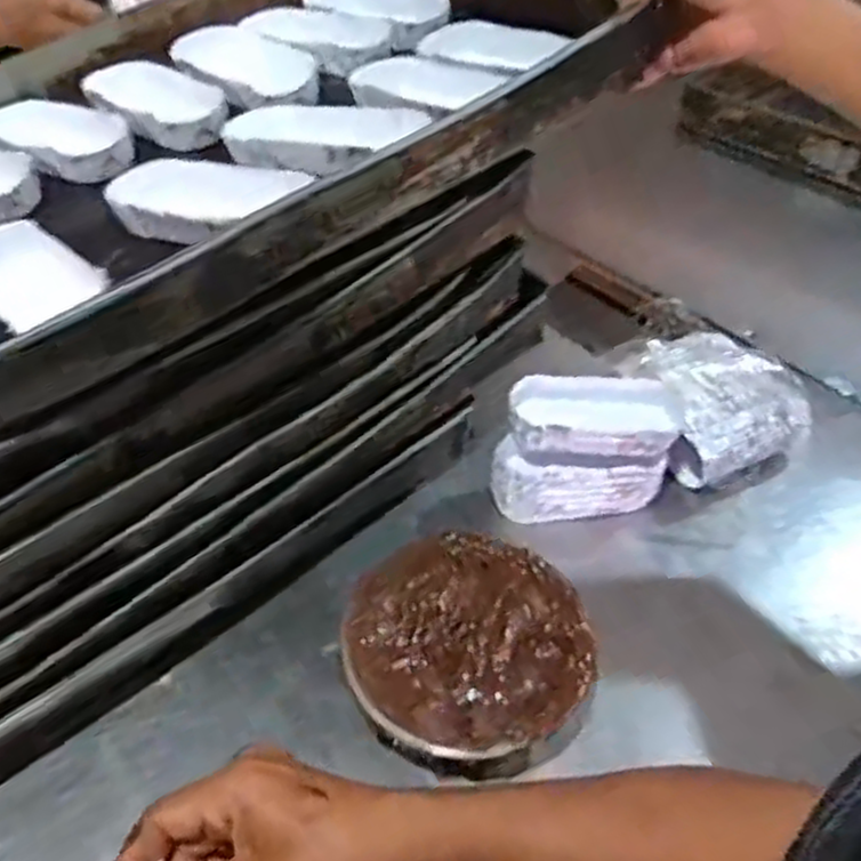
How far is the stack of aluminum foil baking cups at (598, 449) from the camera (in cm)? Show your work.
Edges: (496, 447), (671, 446)
Actual size: about 15.8 cm
Size in the image = sqrt((671 - 496)^2 + (447 - 446)^2) = 175 px
Focal length: about 850 px
Distance from the camera = focal length * actual size / size in the image = 850 * 15.8 / 175 = 76.7 cm
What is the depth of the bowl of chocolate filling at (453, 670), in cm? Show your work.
Edges: (340, 656), (598, 656)
Actual size: about 19.5 cm
Size in the image = 598 - 340 = 258 px
Distance from the camera = focal length * actual size / size in the image = 850 * 19.5 / 258 = 64.2 cm
